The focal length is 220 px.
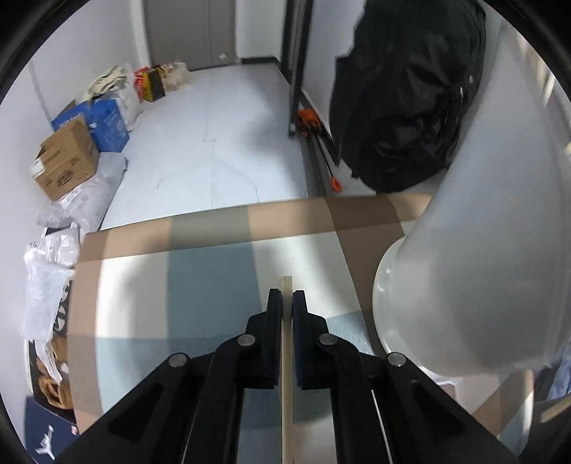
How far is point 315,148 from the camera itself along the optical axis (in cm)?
81.8

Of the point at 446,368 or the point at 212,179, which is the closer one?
the point at 446,368

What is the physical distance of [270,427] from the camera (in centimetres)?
9.2

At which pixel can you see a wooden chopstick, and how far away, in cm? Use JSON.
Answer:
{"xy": [286, 375], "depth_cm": 10.3}

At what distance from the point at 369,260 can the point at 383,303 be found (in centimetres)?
3.8

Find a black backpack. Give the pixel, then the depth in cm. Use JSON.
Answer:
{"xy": [403, 96], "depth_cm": 22.0}

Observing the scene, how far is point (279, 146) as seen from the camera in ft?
2.803

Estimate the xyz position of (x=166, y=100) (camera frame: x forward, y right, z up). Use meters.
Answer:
(1.107, -0.810, 0.985)

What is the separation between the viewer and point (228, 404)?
0.045 meters

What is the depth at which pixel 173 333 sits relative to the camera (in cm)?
11.4

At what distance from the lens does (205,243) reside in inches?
5.75

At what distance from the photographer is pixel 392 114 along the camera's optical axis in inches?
10.03

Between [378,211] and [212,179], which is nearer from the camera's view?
[378,211]

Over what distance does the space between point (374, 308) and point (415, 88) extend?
0.933ft

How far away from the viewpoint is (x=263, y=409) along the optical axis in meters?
0.097

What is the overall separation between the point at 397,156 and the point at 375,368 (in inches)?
13.41

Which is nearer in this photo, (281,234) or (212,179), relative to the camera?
(281,234)

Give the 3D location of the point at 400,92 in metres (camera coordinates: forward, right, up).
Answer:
(0.219, 0.161, 0.209)

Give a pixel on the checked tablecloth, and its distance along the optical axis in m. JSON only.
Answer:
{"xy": [200, 271], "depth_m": 0.136}

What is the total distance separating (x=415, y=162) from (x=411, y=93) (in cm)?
11.8
